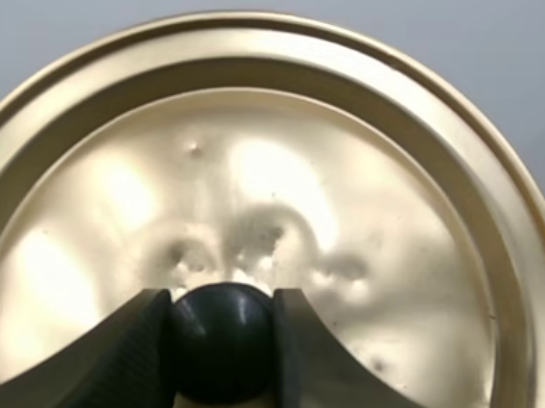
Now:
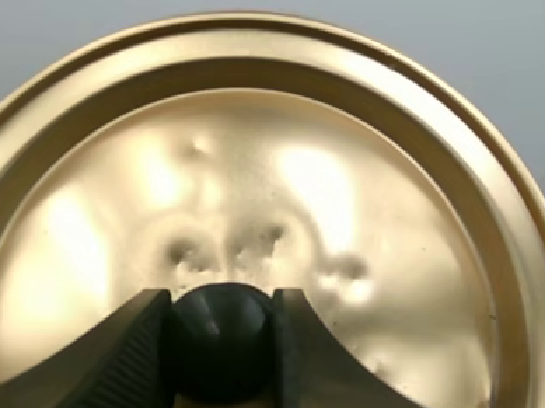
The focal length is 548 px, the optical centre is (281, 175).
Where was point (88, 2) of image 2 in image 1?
[53, 31]
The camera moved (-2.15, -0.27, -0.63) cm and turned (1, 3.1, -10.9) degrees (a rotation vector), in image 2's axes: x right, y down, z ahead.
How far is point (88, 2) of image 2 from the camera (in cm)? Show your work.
Match in image 1: (53, 31)
Lens distortion: small
With the camera's turn undone = (53, 31) rotated by (-1, -3.1, 10.9) degrees = (50, -6)
Parallax in x = 50 − 88 = -38 px
Pixels from centre = 50 − 281 = -231 px
Depth = (focal length × move right − pixels from centre × move ahead) / parallax = (548 × (-2.15) − (-231) × (-0.63)) / (-38) = (-1178.2 − 145.53) / (-38) = -1323.73 / (-38) = 34.8 cm
